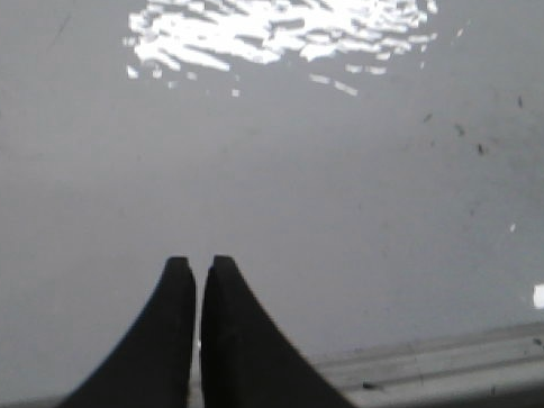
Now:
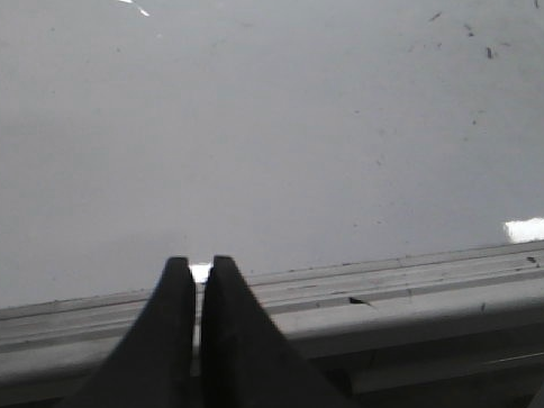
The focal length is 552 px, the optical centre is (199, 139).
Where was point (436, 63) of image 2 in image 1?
[431, 159]
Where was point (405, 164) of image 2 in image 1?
[408, 253]
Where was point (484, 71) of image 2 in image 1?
[476, 165]
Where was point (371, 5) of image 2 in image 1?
[367, 109]
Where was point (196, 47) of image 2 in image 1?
[213, 151]
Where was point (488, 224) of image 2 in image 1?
[492, 308]
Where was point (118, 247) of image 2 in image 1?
hidden
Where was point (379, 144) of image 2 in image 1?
[383, 235]
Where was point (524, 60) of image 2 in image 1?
[512, 154]
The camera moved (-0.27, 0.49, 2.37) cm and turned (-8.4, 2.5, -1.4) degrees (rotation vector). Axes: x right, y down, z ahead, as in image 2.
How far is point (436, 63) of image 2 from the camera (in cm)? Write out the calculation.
Match in image 1: (431, 159)
Lens distortion: small
With the camera's turn undone = (431, 159) rotated by (8.4, -2.5, 1.4) degrees = (405, 83)
Shift in x = 405 - 436 = -31 px
Pixels from centre = 405 - 199 = 206 px
Depth = (focal length * move right - pixels from centre * move ahead) / shift = (552 * (-0.27) - 206 * 2.37) / (-31) = (-149.04 - 488.22) / (-31) = -637.26 / (-31) = 20.6 cm
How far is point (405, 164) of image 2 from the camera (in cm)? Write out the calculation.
Match in image 1: (408, 253)
Lens distortion: small
With the camera's turn undone = (408, 253) rotated by (8.4, -2.5, 1.4) degrees = (375, 174)
Shift in x = 375 - 405 = -30 px
Pixels from centre = 375 - 199 = 176 px
Depth = (focal length * move right - pixels from centre * move ahead) / shift = (552 * (-0.27) - 176 * 2.37) / (-30) = (-149.04 - 417.12) / (-30) = -566.16 / (-30) = 18.9 cm
